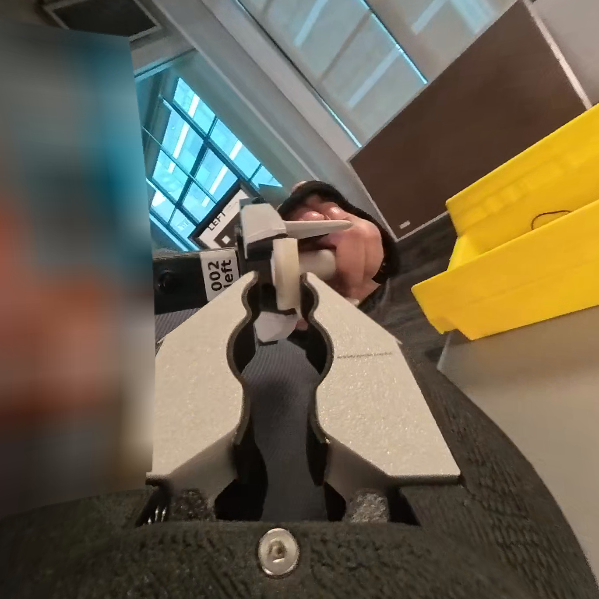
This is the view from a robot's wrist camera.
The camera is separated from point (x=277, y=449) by 33.0 centimeters.
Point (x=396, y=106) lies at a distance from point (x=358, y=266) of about 309.6 centimeters.
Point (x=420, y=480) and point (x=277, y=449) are 29.1 centimeters apart.
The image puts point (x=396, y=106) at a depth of 285.8 centimeters.
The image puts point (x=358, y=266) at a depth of 24.3 centimeters.
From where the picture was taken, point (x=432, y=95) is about 256.4 centimeters away.
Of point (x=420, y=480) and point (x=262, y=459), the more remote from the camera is point (x=262, y=459).
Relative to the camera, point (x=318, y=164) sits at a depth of 318.2 centimeters.
